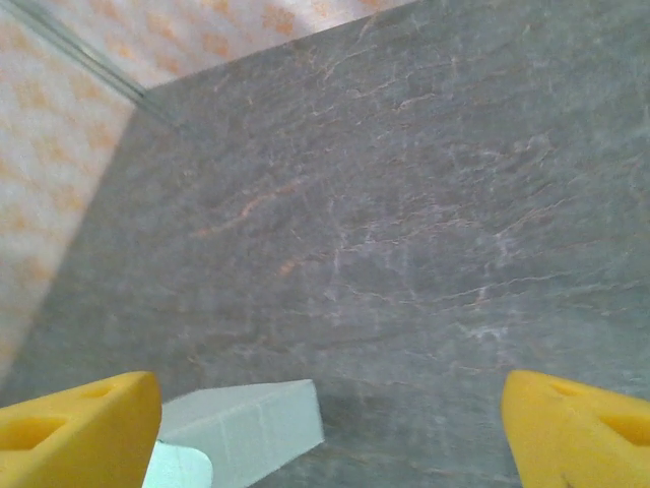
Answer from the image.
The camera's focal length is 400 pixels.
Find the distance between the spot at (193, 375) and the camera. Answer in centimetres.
Its depth is about 42.2 centimetres.
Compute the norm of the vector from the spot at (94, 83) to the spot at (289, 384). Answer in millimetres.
Somewhere around 792 millimetres.
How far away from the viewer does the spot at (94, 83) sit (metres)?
It's 0.778 metres away.
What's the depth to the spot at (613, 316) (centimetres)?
That's 24.3 centimetres.
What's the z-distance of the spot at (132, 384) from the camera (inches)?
I'd estimate 3.2 inches.
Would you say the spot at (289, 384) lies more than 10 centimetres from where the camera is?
yes
